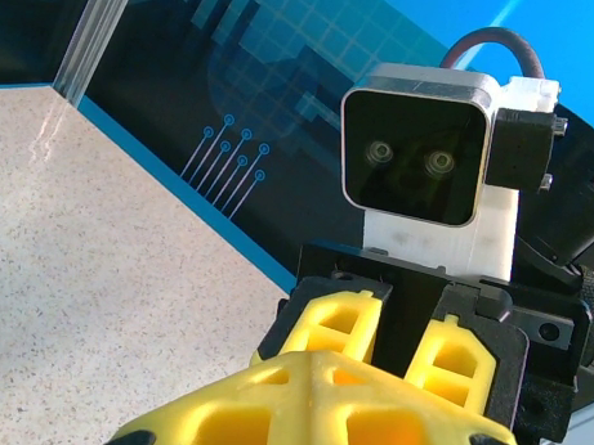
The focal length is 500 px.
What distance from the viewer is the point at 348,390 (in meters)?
0.075

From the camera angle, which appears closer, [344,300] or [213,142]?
[344,300]

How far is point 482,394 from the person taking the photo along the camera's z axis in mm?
116

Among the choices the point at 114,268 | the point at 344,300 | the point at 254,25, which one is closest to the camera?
the point at 344,300

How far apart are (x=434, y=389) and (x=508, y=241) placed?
0.192 feet

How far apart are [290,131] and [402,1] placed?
0.242 meters

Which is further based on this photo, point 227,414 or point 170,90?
point 170,90

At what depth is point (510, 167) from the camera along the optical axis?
14.0 cm

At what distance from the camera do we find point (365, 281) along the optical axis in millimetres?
158

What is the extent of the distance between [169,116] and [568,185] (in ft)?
2.360

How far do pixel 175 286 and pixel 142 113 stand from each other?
35.7 cm

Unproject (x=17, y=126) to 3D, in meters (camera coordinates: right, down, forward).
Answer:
(-0.385, -0.132, 0.685)

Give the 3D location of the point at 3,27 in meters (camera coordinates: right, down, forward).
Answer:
(-0.411, -0.273, 0.686)

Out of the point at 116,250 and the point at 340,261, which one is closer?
the point at 340,261

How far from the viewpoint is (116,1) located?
778 mm

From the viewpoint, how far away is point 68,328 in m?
0.501

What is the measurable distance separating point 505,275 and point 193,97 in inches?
28.19

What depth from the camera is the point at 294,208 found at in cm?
79.2

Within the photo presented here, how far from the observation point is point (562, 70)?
61.2cm

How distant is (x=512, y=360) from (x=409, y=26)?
2.031 ft

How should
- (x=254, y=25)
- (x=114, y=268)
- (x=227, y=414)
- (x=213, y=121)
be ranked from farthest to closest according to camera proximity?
(x=213, y=121) → (x=254, y=25) → (x=114, y=268) → (x=227, y=414)

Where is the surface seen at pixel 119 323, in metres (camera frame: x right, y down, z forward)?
(-0.189, 0.107, 0.541)

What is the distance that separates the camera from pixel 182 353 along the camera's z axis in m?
0.561
